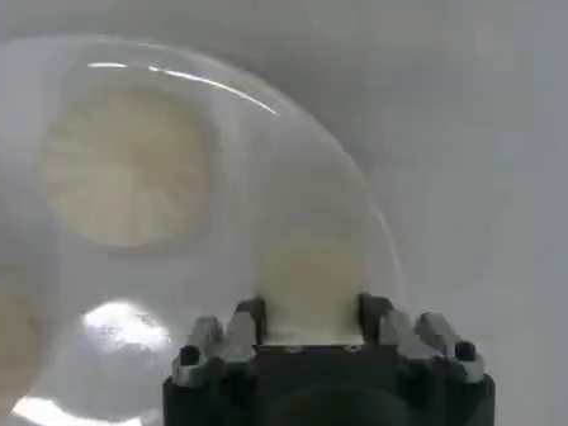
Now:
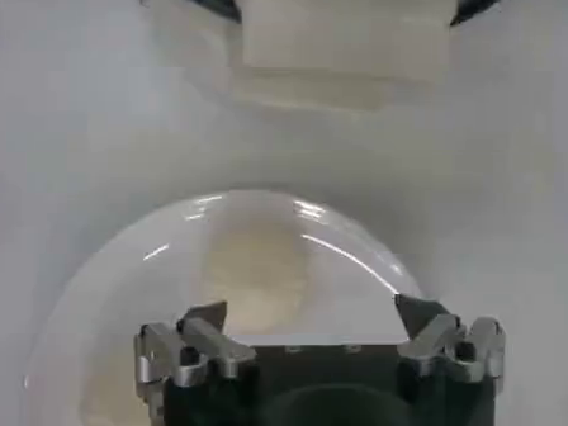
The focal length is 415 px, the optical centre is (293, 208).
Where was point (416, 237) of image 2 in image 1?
[358, 128]
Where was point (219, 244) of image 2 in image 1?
[70, 119]
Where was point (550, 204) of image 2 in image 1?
[516, 94]
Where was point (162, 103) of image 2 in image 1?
out of view
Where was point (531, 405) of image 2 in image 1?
[499, 338]
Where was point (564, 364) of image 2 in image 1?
[534, 287]
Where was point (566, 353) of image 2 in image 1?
[536, 273]
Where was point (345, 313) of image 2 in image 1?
[265, 226]
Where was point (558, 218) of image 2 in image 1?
[525, 112]
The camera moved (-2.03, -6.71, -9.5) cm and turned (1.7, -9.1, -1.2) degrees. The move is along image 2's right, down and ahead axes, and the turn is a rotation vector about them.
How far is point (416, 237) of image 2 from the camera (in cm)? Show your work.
Match in image 1: (358, 128)
Lens distortion: small
With the camera's turn undone = (358, 128) rotated by (-1.7, 9.1, 1.2) degrees = (429, 140)
Parallax in y = 140 - 237 = -97 px
Pixels from centre = 140 - 208 = -68 px
Depth = (focal length * move down - pixels from centre * move ahead) / parallax = (415 * (-6.71) - (-68) * (-9.5)) / (-97) = (-2784.65 - 646) / (-97) = -3430.65 / (-97) = 35.4 cm
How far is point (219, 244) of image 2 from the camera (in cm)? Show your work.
Match in image 1: (70, 119)
Lens distortion: small
With the camera's turn undone = (70, 119) rotated by (-1.7, 9.1, 1.2) degrees = (151, 134)
Parallax in y = 134 - 244 = -110 px
Pixels from centre = 134 - 208 = -74 px
Depth = (focal length * move down - pixels from centre * move ahead) / parallax = (415 * (-6.71) - (-74) * (-9.5)) / (-110) = (-2784.65 - 703) / (-110) = -3487.65 / (-110) = 31.7 cm
